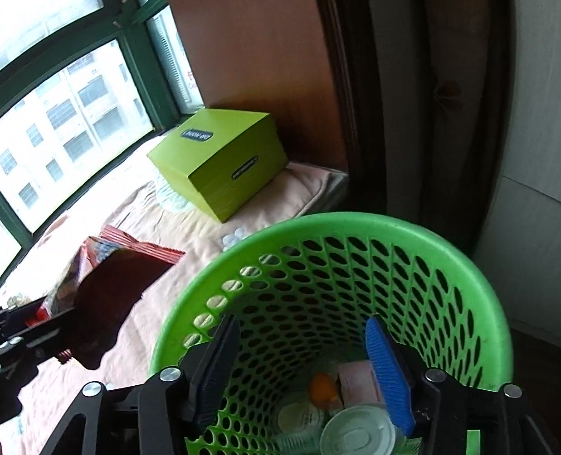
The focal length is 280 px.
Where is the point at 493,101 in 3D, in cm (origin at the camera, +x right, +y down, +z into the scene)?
(43.4, -27.9, 41.5)

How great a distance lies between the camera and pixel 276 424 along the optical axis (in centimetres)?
28.7

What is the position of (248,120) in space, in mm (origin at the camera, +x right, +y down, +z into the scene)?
(-44, -146, 359)

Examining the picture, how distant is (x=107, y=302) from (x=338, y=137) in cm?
31.8

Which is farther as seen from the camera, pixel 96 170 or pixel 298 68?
pixel 96 170

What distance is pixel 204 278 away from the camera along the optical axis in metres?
0.258

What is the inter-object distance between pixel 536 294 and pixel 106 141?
1.324 metres

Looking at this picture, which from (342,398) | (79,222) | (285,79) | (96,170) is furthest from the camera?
(96,170)

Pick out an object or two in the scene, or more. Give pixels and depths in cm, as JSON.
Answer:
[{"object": "basket", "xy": [391, 238], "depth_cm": 23.5}, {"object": "wrapper", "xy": [119, 274], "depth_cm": 12.4}, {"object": "pink packet", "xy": [359, 383], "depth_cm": 30.1}, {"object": "orange peel", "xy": [323, 390], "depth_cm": 29.7}]

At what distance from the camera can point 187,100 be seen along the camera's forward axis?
2.851 ft

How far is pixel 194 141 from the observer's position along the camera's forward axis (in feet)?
1.250

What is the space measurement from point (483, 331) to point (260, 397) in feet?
0.888

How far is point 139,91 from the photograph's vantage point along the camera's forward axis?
778mm

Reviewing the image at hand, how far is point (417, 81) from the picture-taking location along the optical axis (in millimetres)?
462

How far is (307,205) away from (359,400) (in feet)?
0.836

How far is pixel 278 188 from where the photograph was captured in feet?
1.255

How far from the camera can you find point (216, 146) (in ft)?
1.108

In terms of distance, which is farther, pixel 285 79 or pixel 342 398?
pixel 285 79
